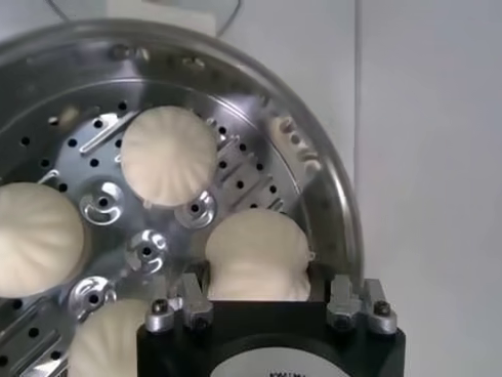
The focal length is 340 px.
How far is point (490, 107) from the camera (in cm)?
57.2
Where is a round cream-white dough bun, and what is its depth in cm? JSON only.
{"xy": [19, 232], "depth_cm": 20.5}
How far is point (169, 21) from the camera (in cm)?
24.8
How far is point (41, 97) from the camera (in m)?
0.257
